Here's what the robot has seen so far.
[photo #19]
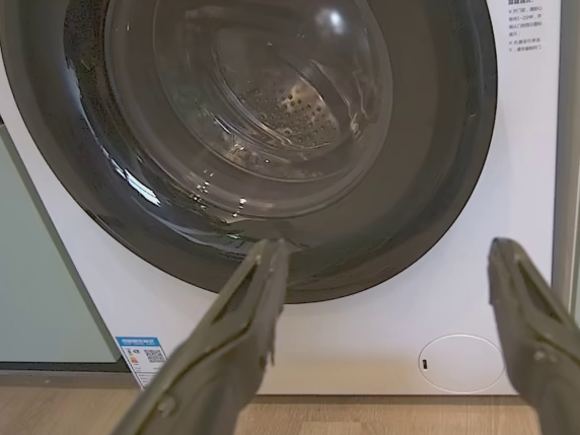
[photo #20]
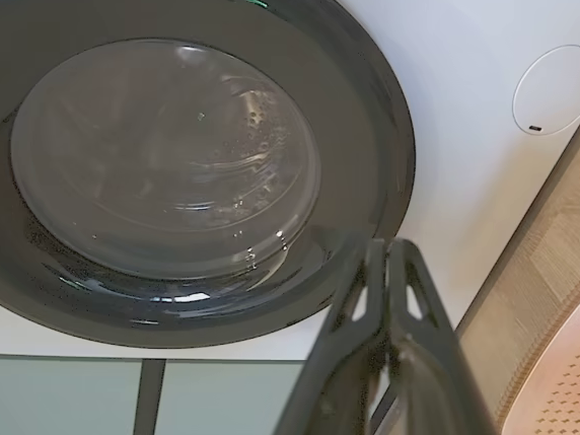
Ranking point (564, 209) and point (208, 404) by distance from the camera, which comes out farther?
Point (208, 404).

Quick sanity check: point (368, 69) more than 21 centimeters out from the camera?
Yes.

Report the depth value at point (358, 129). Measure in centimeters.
50.8 centimeters.

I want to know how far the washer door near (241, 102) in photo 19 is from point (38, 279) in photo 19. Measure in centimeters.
42.3 centimeters.

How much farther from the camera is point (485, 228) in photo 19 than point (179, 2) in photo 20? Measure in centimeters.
11.2 centimeters.

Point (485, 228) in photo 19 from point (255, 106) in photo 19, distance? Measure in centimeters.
28.9 centimeters.

